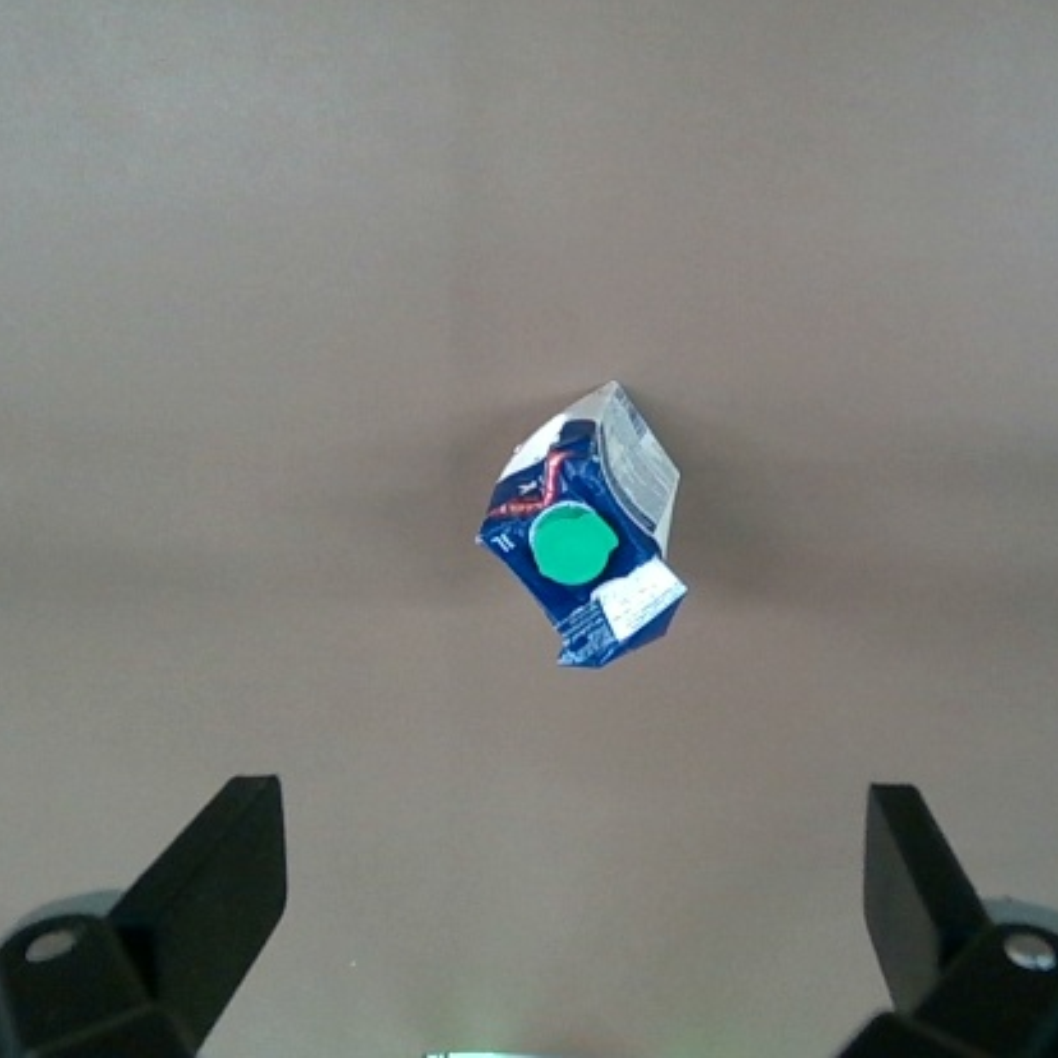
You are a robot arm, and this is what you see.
Q: Need depth of the green cap from the camera. Tell me briefly.
A: Looks like 15.4 inches.
Q: Estimate the green cap's real width, not how big it looks in the image. Tell me briefly.
A: Probably around 1.3 inches.
